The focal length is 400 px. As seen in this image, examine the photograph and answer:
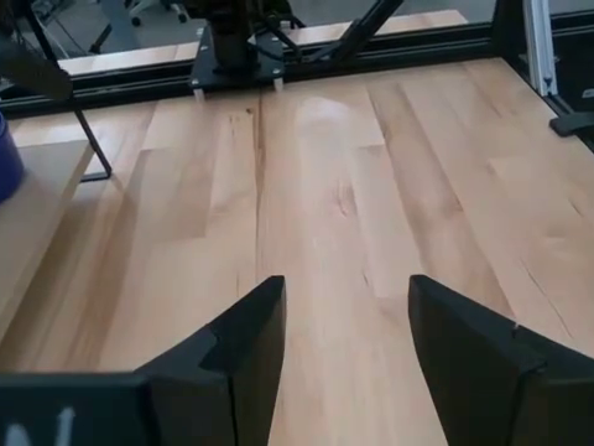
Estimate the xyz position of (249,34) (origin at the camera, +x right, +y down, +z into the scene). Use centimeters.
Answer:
(-6.0, -24.1, 51.5)

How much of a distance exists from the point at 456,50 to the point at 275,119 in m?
0.27

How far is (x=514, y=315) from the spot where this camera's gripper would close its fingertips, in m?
0.22

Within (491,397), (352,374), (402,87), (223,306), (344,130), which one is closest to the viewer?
(491,397)

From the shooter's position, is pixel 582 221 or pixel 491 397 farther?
pixel 582 221

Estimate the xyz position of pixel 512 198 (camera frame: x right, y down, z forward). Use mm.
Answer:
(196, -22, 354)

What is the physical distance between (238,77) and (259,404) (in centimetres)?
51.8

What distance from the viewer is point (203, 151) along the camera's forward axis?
0.47 m

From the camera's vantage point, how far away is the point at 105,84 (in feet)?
1.92

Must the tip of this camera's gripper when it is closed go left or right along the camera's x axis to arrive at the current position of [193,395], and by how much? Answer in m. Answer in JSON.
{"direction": "left", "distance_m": 0.027}

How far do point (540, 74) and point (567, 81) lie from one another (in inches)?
5.20

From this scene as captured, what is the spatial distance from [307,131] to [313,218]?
0.465 ft

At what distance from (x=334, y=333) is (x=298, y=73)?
1.285 feet

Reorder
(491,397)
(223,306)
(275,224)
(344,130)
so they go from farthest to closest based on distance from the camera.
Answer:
(344,130) > (275,224) > (223,306) > (491,397)

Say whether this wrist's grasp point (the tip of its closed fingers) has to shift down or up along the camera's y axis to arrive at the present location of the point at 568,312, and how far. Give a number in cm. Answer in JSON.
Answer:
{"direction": "down", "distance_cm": 4.3}

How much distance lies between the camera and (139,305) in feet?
1.07

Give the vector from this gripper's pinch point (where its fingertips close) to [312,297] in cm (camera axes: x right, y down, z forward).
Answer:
(-0.3, 3.8, 20.1)

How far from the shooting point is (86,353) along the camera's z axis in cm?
30.2

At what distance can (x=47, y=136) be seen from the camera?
1.734 feet

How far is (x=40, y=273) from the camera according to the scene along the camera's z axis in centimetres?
36.5

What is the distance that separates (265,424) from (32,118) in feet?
2.08

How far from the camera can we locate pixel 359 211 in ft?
1.21

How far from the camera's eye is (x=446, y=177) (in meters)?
0.39

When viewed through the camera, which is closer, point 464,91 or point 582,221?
point 582,221

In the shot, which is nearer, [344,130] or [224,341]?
[224,341]

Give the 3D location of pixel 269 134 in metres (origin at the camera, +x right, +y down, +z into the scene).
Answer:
(-0.032, -0.104, 0.475)

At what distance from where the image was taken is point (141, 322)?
315 mm
